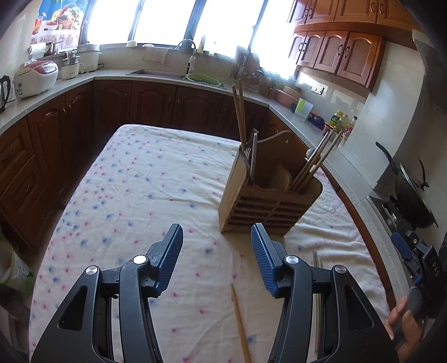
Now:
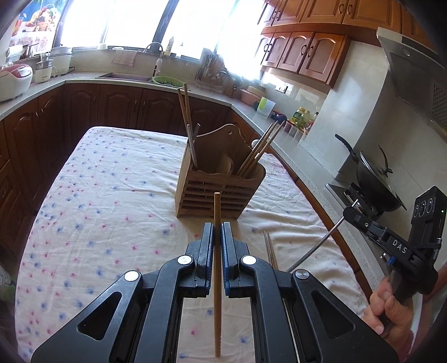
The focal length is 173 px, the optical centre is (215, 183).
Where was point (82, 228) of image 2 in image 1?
[110, 242]
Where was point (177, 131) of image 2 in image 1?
[213, 130]
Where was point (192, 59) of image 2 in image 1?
[226, 57]
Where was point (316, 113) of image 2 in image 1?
[355, 117]
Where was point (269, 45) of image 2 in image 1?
[303, 44]
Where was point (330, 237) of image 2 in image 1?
[368, 255]
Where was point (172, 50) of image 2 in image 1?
[204, 48]
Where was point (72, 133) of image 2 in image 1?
[102, 129]
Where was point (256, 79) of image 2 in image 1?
[291, 79]
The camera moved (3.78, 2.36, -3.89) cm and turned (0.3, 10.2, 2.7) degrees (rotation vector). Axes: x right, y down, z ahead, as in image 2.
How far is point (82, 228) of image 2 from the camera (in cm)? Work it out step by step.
Match in image 1: (110, 242)
Lens distortion: too large to triangulate
Estimated depth ~ 22.9 cm
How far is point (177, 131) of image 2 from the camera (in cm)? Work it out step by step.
Match in image 1: (213, 130)
Lens distortion: small
Corrected for the turn = (213, 130) rotated by (-0.3, -10.2, -2.7) degrees = (179, 131)
Parallax in x = 179 - 177 = 2 px, too small to triangulate
Estimated depth ~ 137.0 cm
